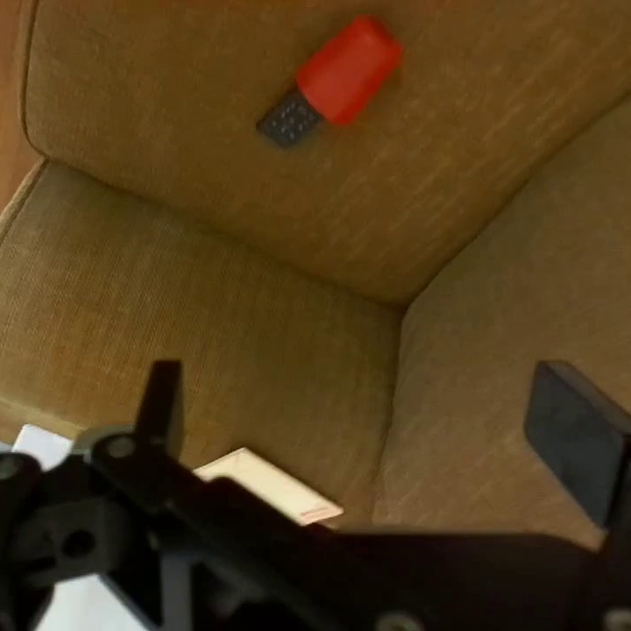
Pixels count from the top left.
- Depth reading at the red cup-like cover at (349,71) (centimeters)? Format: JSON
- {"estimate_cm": 62.1}
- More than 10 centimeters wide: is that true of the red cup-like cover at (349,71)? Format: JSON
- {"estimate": false}
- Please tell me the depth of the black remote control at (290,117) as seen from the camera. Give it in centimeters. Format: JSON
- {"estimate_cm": 70.9}
